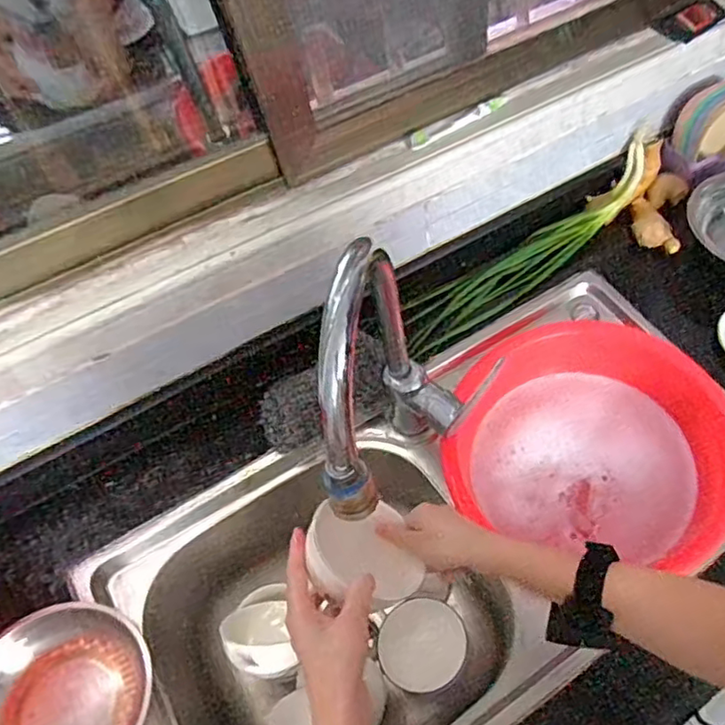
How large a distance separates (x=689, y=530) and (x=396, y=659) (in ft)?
1.31

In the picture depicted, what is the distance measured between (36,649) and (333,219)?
53.1 centimetres

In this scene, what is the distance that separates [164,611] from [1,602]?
0.16 meters

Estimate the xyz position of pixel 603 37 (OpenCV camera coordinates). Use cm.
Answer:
(31.5, -41.6, 77.9)

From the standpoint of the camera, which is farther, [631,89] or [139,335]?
[631,89]

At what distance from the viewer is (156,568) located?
71.1 centimetres

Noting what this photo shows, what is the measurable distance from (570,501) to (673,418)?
18.0 centimetres

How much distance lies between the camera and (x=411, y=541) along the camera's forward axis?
509 mm

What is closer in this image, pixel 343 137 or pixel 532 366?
pixel 343 137

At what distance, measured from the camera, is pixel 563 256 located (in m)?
0.88

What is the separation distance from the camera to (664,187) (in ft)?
2.80

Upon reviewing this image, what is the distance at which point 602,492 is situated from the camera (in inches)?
28.29

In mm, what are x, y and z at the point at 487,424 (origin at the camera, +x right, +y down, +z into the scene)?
(169, 84, 783)

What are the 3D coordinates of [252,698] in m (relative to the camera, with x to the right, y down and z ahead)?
(-0.133, 0.419, 0.744)

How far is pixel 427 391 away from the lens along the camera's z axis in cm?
66.6

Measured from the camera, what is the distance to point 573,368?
0.81m

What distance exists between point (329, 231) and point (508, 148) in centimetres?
25.2

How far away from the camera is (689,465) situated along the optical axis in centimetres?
71.0

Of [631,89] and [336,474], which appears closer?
[336,474]

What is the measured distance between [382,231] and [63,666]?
58.0 cm

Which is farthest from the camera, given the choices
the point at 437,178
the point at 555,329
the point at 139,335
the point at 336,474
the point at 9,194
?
the point at 9,194

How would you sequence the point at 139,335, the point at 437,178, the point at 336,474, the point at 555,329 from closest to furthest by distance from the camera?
1. the point at 336,474
2. the point at 139,335
3. the point at 437,178
4. the point at 555,329

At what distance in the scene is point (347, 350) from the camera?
41.6 cm
